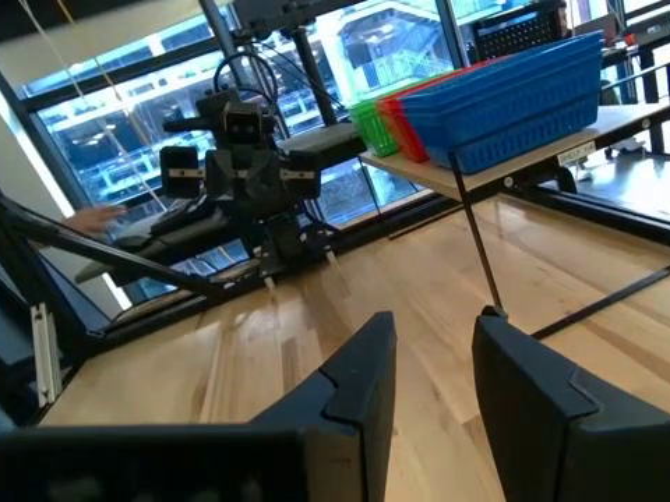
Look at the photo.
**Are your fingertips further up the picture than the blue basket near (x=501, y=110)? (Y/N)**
N

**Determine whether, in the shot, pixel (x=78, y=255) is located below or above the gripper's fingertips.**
above

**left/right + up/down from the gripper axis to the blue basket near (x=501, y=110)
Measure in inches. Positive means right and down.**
[2.7, -1.4]

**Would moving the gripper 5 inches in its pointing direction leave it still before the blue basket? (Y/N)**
Y

